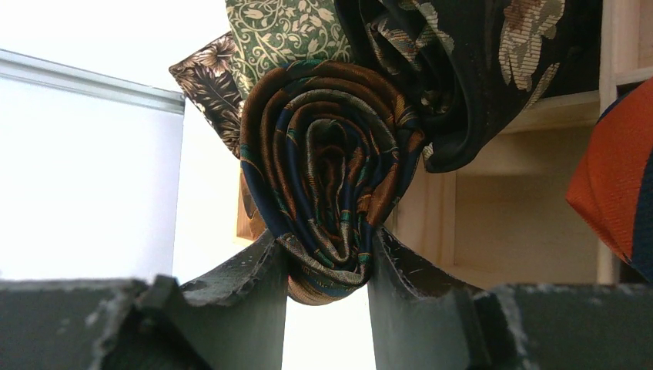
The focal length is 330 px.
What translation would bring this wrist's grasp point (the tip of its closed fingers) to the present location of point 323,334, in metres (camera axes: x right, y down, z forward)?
(-0.004, 0.096, 0.103)

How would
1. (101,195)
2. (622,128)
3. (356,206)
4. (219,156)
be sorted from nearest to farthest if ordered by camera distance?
(622,128)
(356,206)
(219,156)
(101,195)

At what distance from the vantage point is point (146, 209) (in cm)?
55.1

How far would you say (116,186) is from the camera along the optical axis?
1.711ft

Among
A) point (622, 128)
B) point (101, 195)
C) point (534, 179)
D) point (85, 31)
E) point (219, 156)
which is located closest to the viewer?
point (622, 128)

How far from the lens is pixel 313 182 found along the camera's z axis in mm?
123

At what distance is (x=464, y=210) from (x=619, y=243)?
96 millimetres

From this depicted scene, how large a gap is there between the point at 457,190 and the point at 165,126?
1.767 feet

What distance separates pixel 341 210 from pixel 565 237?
10.0cm

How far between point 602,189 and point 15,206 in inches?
23.94

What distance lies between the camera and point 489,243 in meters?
0.165

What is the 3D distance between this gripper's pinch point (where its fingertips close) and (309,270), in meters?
0.034

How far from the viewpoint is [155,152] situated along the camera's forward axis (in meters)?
0.561

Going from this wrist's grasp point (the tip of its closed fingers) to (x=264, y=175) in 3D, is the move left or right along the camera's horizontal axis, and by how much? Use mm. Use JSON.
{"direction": "left", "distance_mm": 23}

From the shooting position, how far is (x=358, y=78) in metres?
0.128

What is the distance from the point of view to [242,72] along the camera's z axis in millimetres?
136

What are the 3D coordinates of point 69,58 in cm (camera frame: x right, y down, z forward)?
(-35.3, -17.2, 44.6)

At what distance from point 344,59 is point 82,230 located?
1.749ft

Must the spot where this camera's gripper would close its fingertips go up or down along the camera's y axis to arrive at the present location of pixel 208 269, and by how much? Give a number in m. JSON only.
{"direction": "down", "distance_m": 0.086}

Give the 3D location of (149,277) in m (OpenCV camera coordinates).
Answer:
(-0.302, 0.153, 0.551)

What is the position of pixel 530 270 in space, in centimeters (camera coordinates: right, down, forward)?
(9.2, 3.9, 15.0)

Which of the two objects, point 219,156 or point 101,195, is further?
point 101,195

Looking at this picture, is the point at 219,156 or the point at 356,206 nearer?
the point at 356,206

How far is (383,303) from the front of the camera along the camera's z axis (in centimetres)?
9.4

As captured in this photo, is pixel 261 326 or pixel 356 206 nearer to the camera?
pixel 261 326

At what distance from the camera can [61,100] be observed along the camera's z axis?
1.551 feet

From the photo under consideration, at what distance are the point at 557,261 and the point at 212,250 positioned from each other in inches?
14.16
